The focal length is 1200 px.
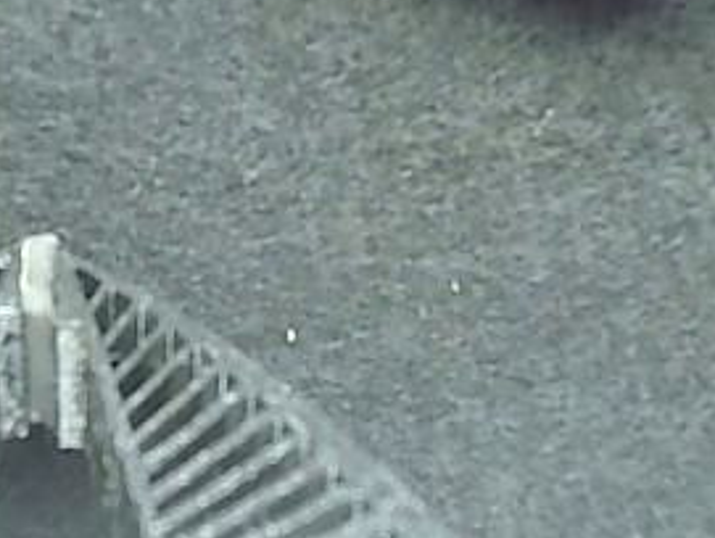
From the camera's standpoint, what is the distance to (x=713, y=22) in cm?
13.8

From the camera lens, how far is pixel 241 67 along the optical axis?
13.2cm

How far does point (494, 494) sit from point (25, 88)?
70 mm

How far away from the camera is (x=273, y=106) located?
13.3cm

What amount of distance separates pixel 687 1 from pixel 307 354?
0.057 meters

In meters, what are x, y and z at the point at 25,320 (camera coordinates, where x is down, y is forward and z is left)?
(0.005, 0.118, 0.033)

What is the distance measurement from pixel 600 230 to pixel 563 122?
0.013m

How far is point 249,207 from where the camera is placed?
135 mm

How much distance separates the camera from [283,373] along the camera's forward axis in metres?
0.139

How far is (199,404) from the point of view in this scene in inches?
4.17

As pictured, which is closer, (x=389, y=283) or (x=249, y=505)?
(x=249, y=505)

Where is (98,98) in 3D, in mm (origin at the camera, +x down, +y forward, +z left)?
(-19, 131, 29)

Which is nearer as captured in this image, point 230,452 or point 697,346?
point 230,452

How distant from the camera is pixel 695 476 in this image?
0.482ft

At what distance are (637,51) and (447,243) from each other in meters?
0.030

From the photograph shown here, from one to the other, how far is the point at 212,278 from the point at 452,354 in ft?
0.093

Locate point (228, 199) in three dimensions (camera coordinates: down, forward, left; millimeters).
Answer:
(-8, 135, 14)

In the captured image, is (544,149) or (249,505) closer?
(249,505)

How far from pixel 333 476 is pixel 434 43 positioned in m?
0.055

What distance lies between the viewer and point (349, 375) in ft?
0.460

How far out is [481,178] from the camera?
138 millimetres
